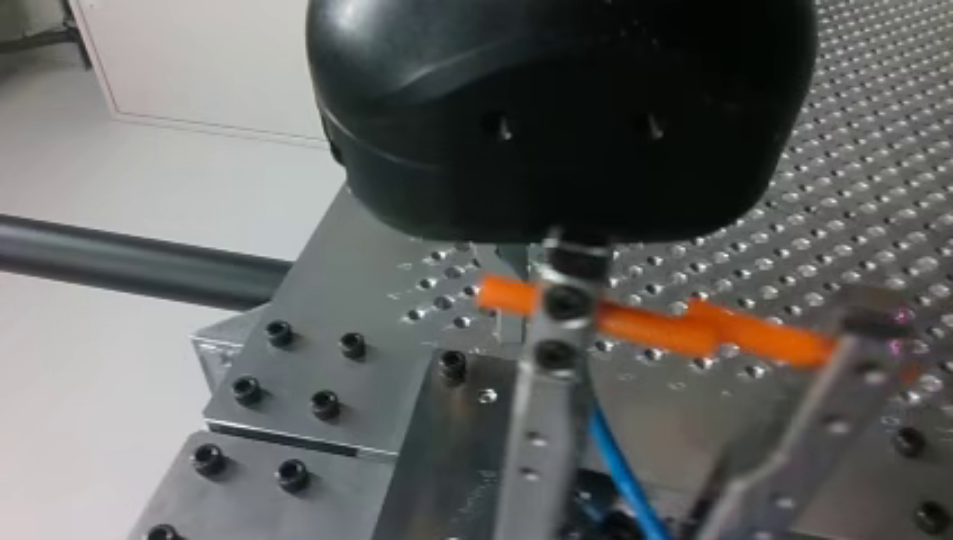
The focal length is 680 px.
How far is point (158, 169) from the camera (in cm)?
155.6
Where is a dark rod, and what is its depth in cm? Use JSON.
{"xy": [212, 277], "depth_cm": 34.8}
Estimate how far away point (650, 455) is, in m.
0.243
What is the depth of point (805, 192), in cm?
36.8
